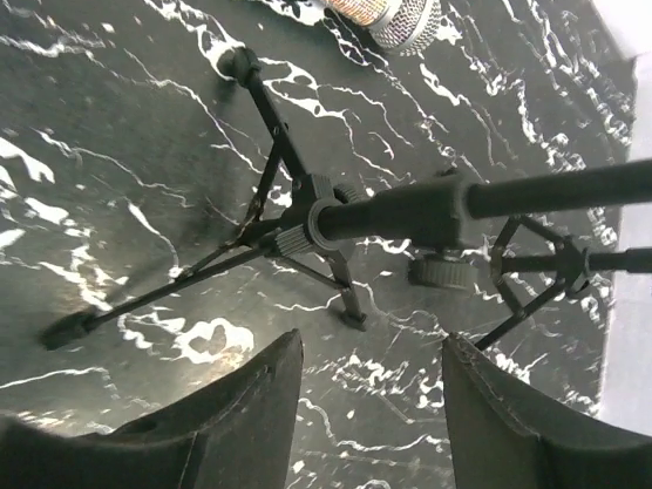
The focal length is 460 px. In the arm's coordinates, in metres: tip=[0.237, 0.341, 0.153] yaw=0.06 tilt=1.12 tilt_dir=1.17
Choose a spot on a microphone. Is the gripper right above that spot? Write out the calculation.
Microphone: at (402, 25)
Where the gripper would land: (203, 331)
Offset right in the picture: about 0.106 m
Offset up in the picture: about 0.199 m
Picture right, in the arm's axes = (cos(yaw), sin(yaw)) = (cos(0.06), sin(0.06)) = (0.998, 0.060)
Picture up, in the arm's axes = (-sin(yaw), cos(yaw)) = (-0.060, 0.998)
Move = offset right * picture right + offset up * picture up = 0.106 * (0.998, 0.060) + 0.199 * (-0.060, 0.998) = (0.094, 0.205) m
New position = tip + move = (0.237, 0.341) + (0.094, 0.205) = (0.331, 0.546) m
Distance to move = sqrt(0.094^2 + 0.205^2) = 0.226 m
Lined up (within 0.02 m)? 0.226 >= 0.02, so no
